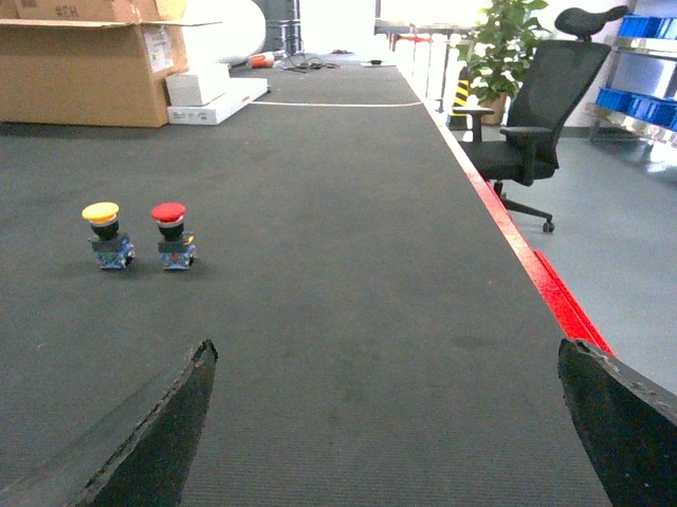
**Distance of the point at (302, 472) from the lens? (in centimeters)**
30.2cm

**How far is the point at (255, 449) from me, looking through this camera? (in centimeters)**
31.7cm

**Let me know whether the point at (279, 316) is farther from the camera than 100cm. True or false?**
false

